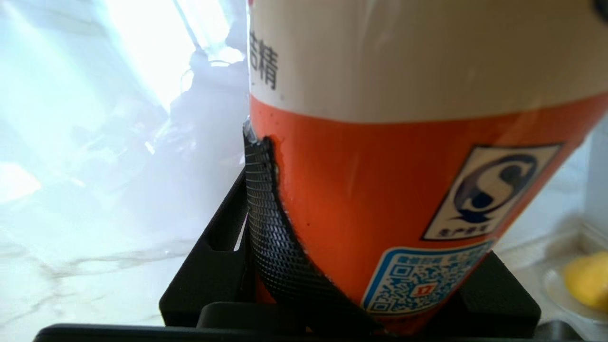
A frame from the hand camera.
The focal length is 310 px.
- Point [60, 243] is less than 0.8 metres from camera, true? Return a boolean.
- true
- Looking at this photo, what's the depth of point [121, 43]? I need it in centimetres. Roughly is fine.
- 33 centimetres
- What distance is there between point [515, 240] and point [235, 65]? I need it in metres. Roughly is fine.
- 0.51 metres
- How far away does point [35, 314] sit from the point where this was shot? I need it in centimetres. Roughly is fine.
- 48 centimetres
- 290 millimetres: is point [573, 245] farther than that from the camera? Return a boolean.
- true
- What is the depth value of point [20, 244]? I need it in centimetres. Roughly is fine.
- 42 centimetres
